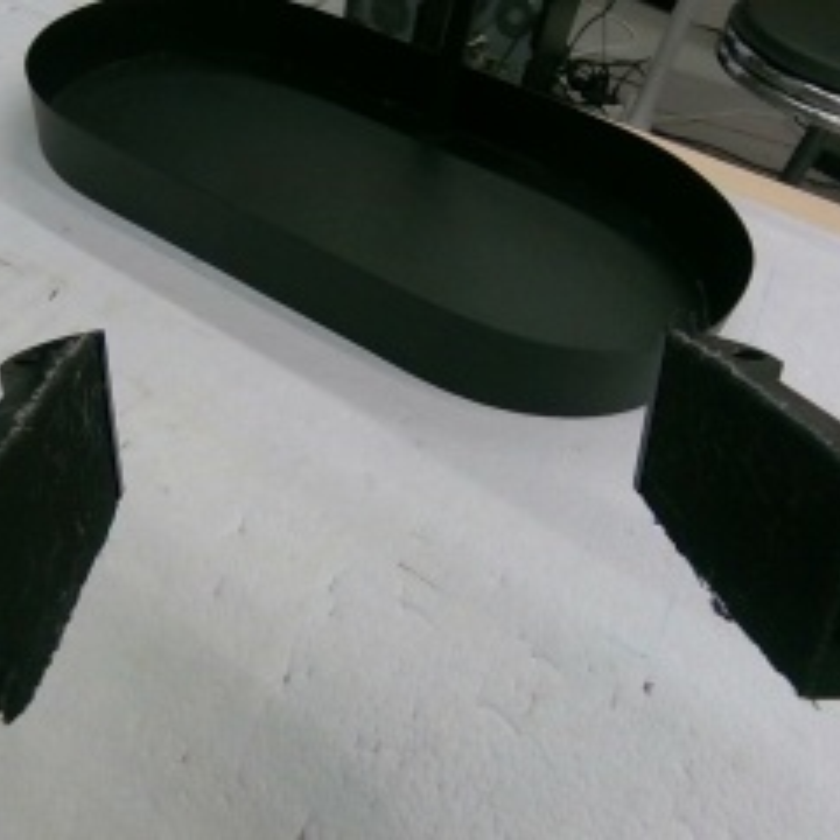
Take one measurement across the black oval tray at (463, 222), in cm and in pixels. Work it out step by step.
True size ≈ 28.6 cm
Opposite edges: (30, 57), (706, 328)
Size in the image = √((706 − 30)² + (328 − 57)²) = 728 px
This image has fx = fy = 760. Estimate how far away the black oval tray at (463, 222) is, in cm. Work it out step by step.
Depth = focal length × true size ÷ size in the image = 760 × 28.6 ÷ 728 = 29.9 cm
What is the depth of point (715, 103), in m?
1.937
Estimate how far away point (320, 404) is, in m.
0.234
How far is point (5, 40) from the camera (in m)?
0.375
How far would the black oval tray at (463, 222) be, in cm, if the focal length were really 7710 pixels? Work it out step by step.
Depth = focal length × true size ÷ size in the image = 7710 × 28.6 ÷ 728 = 302.9 cm
